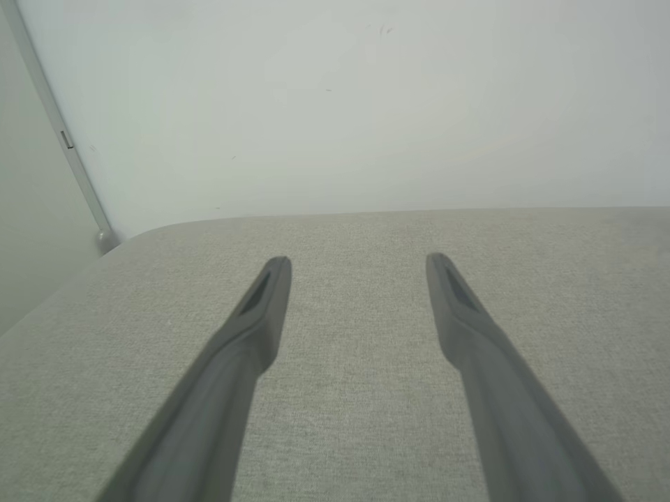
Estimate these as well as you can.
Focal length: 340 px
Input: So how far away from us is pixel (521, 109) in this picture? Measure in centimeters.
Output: ~58.9 cm.
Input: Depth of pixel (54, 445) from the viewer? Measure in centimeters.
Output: ~24.6 cm.
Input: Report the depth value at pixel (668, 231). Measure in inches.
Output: ~14.6 in.
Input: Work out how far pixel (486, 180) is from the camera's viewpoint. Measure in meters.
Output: ~0.670 m.
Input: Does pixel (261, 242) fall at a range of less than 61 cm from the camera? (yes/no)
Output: Yes.
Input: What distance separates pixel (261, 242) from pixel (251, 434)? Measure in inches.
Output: ~10.6 in.
